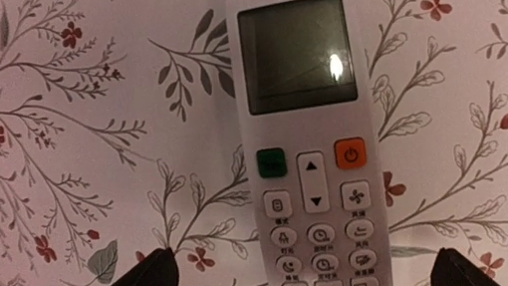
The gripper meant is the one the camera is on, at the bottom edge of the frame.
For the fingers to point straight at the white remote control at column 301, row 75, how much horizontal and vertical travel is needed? left by 0.1 cm and up by 4.7 cm
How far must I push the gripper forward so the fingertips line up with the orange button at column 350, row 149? approximately 2.8 cm
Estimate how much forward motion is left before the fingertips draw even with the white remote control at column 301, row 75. approximately 4.1 cm
